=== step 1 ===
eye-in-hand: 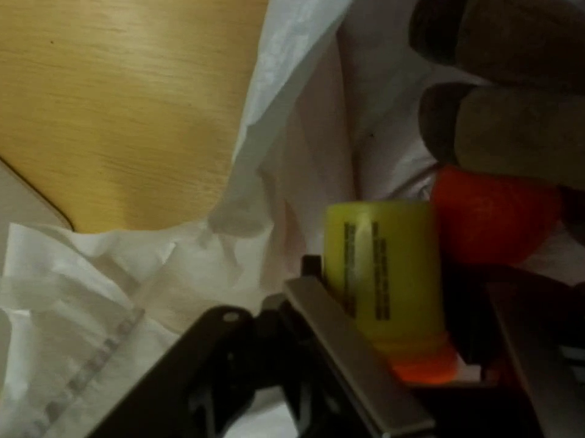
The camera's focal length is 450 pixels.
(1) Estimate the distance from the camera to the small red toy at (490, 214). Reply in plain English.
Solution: It's roughly 136 millimeters from the lens.
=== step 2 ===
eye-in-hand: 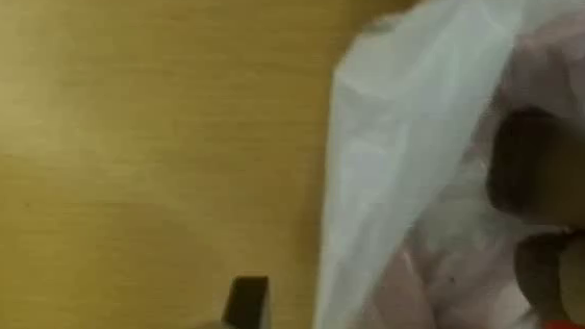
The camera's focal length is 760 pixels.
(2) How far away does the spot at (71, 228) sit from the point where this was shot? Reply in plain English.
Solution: It's roughly 340 millimeters from the lens.
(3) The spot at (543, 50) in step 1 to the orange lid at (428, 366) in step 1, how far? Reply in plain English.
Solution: Around 89 millimeters.
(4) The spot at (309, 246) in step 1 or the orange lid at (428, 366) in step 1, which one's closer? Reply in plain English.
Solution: That's the orange lid at (428, 366) in step 1.
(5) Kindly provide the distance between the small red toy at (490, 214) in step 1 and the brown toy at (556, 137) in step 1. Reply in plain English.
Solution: They're about 34 millimeters apart.
